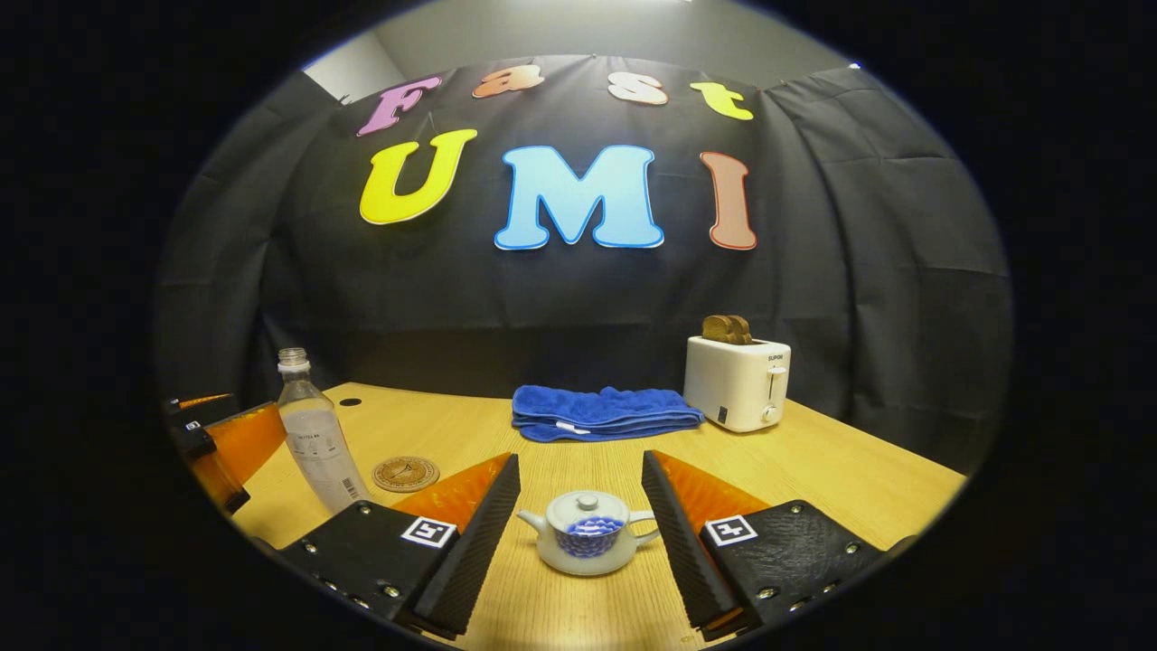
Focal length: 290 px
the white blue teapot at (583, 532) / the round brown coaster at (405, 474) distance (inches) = 10.4
